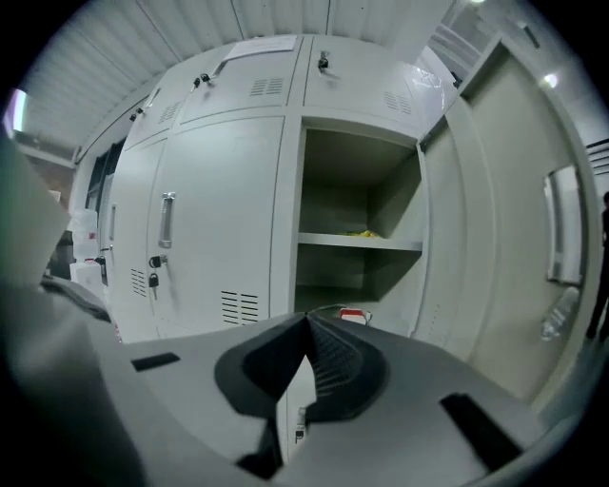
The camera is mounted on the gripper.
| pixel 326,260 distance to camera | 63.3cm |
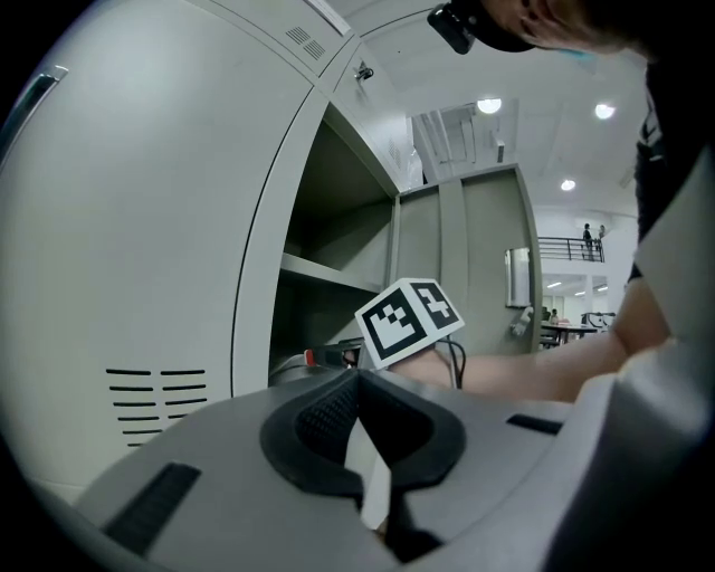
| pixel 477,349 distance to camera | 21.9cm |
